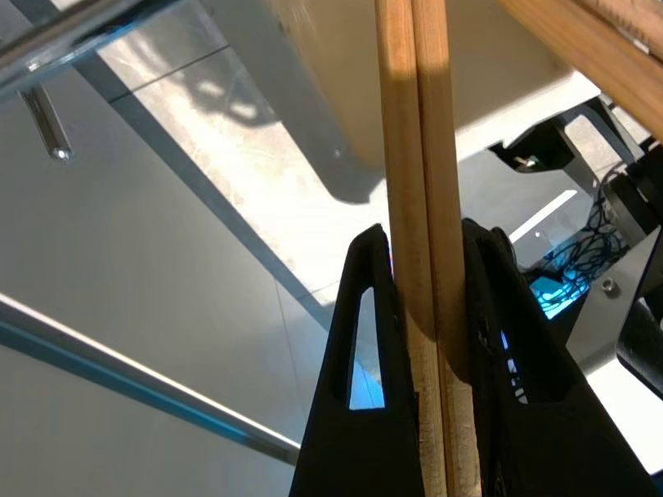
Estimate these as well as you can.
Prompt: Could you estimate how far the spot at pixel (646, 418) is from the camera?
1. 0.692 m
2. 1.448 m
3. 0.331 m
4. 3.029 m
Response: 3

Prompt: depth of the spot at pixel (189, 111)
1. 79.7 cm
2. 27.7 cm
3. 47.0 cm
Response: 1

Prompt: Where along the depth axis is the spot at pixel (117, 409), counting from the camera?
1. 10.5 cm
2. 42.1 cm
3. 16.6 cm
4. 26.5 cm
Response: 2

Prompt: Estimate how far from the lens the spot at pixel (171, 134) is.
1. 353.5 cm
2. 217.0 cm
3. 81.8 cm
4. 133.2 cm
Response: 3

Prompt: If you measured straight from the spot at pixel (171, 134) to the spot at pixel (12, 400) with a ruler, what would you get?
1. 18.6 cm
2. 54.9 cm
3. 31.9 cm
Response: 2

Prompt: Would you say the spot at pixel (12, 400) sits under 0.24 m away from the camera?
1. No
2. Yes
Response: 1

